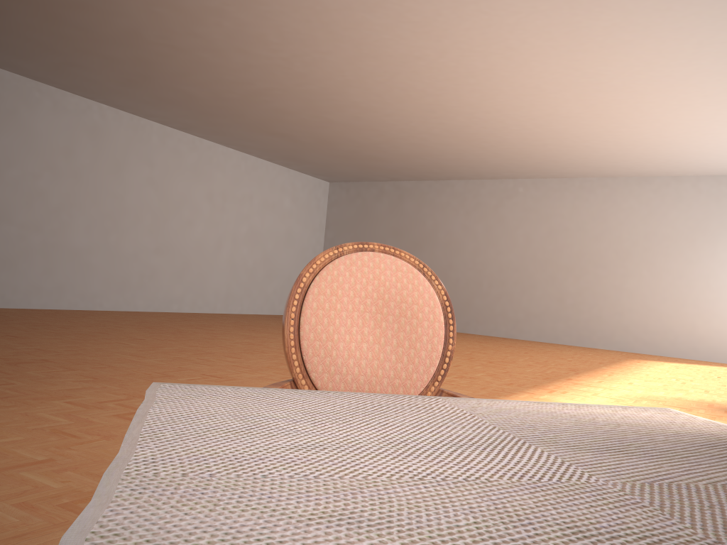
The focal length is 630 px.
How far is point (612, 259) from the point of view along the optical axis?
14.5 m

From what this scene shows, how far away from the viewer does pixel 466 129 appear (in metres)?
11.7

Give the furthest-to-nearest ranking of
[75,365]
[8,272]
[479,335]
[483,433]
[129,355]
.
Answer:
[479,335]
[8,272]
[129,355]
[75,365]
[483,433]

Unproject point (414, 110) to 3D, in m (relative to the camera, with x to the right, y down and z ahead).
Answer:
(0.88, -2.91, 10.77)

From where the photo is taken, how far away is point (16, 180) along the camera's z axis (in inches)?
427

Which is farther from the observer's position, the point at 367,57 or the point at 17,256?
the point at 17,256

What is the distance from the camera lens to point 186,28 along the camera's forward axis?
811 cm

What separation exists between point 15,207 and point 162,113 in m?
3.29

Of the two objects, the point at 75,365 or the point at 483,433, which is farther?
the point at 75,365

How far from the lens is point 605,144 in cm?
1186

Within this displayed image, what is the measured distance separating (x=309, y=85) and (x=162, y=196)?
16.9 feet

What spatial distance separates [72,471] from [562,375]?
6.57m

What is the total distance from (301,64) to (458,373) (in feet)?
16.4

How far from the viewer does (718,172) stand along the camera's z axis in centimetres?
1330

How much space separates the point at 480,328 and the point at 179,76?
957 cm

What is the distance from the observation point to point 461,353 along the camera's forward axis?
995 centimetres

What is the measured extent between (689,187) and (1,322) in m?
13.4

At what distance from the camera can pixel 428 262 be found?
17.0m

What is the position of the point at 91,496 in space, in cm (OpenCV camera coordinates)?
(-98, 78, 226)

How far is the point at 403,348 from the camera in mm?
1358

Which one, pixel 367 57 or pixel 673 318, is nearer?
pixel 367 57

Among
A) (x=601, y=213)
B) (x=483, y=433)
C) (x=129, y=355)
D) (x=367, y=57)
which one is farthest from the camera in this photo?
(x=601, y=213)

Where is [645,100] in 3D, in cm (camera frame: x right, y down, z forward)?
(415, -265, 926)
